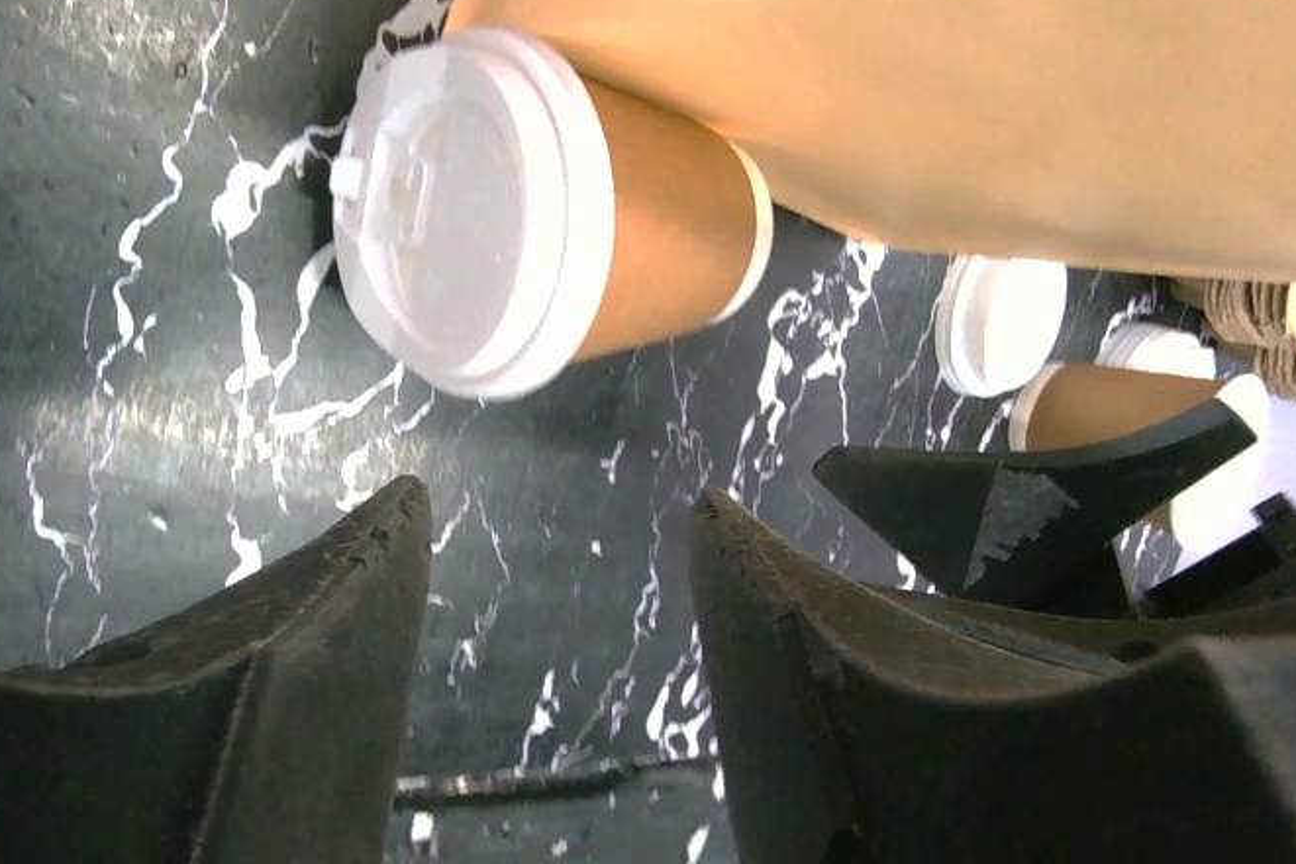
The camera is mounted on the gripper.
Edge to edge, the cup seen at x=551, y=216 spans 11 cm.
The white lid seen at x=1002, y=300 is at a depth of 40 cm.
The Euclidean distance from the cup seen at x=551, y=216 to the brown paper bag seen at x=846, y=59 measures 7 cm.
